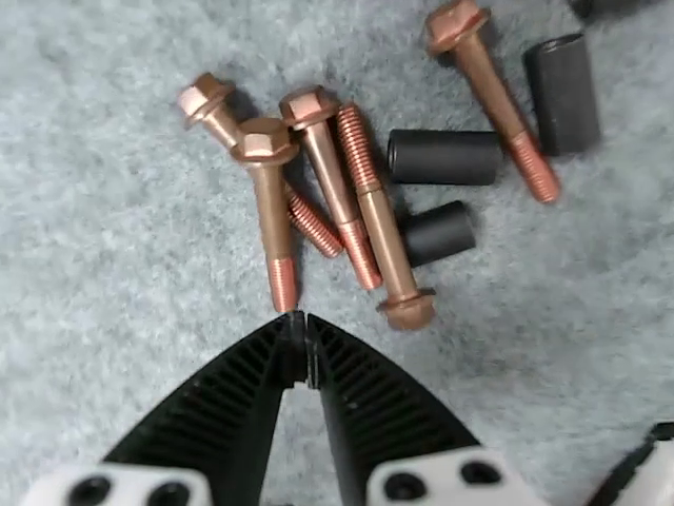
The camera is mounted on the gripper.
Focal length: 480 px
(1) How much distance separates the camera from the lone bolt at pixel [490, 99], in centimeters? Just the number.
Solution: 15.1
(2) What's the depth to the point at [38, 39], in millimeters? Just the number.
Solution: 151
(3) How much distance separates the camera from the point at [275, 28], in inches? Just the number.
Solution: 5.9
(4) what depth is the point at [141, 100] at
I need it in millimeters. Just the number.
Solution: 159
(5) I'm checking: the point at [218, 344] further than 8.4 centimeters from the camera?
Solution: yes
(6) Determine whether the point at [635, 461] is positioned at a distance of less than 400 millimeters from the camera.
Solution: yes
